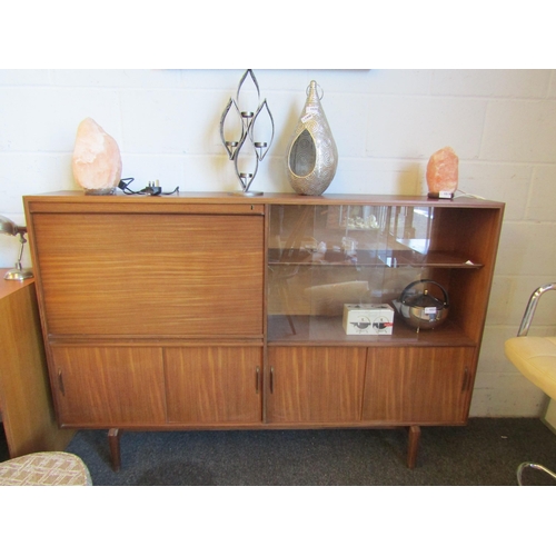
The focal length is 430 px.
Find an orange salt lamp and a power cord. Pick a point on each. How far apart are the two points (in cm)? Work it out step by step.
Orange salt lamp: at (443, 174), depth: about 149.6 cm
Power cord: at (146, 190), depth: about 148.1 cm
Difference across the image: about 102.4 cm
Depth difference = 149.6 - 148.1 = 1.5 cm
Distance = sqrt(difference across the image^2 + depth difference^2) = sqrt(102.4^2 + 1.5^2) = 102.4 cm
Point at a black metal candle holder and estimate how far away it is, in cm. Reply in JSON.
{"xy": [247, 135], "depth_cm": 159.7}
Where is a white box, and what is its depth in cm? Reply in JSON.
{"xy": [368, 319], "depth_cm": 159.1}
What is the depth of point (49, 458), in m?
1.316
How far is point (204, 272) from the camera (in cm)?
142.3
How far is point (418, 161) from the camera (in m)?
1.670
